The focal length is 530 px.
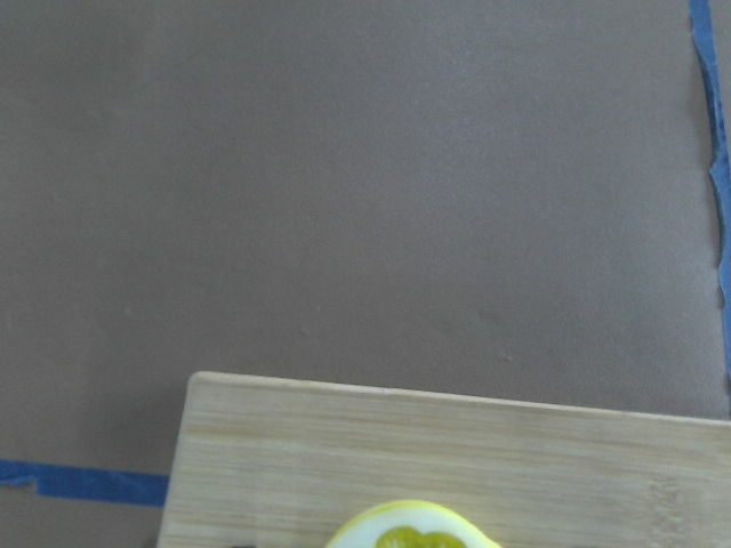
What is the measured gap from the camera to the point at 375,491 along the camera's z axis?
16.2 centimetres

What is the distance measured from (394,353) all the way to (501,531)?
2.66 inches

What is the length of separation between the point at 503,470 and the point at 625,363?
0.226 feet

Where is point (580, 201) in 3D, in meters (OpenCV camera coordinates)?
(0.088, -0.029, 0.216)

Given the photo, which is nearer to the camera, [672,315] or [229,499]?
[229,499]

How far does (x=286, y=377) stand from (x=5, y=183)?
138 mm

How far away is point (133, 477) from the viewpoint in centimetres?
18.0

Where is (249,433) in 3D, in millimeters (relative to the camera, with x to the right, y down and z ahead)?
(-37, 50, 165)

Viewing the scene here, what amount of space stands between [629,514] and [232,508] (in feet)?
0.402

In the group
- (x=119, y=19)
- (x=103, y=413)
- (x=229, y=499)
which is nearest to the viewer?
(x=229, y=499)

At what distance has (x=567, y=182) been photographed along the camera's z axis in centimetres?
21.9

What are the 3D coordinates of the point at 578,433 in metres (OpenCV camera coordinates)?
(0.068, 0.052, 0.170)

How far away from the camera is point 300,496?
16.0cm

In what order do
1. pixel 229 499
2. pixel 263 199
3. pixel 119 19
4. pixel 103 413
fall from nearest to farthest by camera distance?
pixel 229 499
pixel 103 413
pixel 263 199
pixel 119 19

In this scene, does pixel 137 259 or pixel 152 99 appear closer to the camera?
pixel 137 259

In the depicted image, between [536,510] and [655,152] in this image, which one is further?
[655,152]

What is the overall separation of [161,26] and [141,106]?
4.1 centimetres

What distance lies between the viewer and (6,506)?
0.176m

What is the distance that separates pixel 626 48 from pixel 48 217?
25.8 cm

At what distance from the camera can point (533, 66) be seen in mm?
235

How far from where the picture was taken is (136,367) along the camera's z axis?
0.191 meters

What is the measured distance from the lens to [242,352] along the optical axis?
0.636 ft

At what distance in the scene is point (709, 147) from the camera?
8.90 inches
